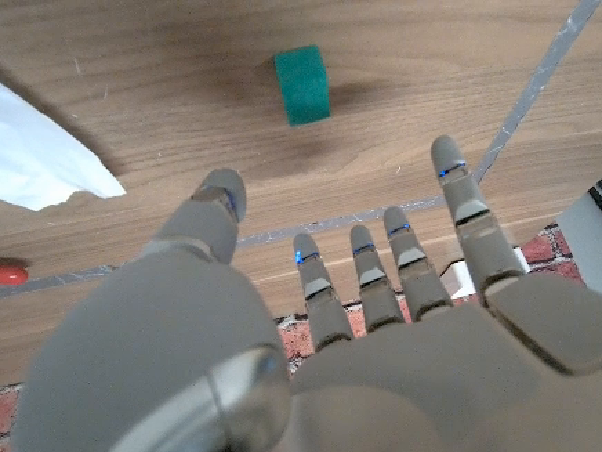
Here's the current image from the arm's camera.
Q: Jaw opening for the block seen at (301, 85)?
A: 2.6 cm
